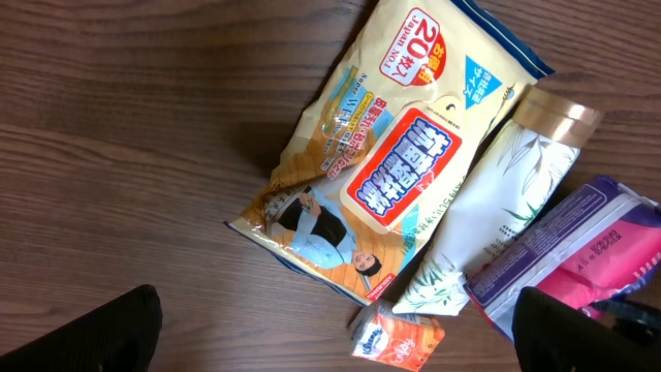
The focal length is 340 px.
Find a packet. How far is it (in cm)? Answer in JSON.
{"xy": [435, 71], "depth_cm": 19.3}
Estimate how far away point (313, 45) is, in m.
0.223
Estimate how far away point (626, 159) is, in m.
0.275
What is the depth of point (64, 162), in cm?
24.1
